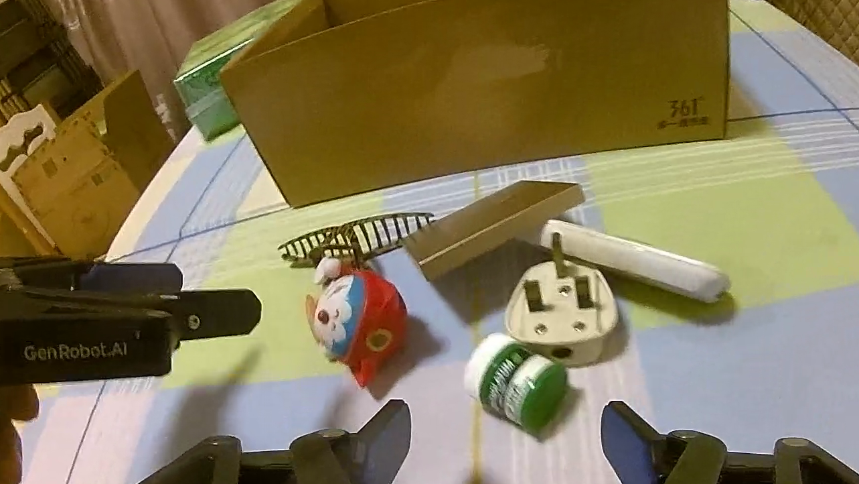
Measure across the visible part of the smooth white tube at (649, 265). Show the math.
True span ≈ 9.2 cm
Endpoints: (539, 233), (728, 289)
Span in the image = √((728 − 539)² + (289 − 233)²) = 197 px
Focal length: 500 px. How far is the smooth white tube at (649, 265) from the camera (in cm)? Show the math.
Depth = focal length × true span ÷ span in the image = 500 × 9.2 ÷ 197 = 23.4 cm
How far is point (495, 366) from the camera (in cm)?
19.6
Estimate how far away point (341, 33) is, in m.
0.262
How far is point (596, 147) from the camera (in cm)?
32.8
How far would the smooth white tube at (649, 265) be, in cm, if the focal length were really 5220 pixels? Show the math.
Depth = focal length × true span ÷ span in the image = 5220 × 9.2 ÷ 197 = 243.8 cm
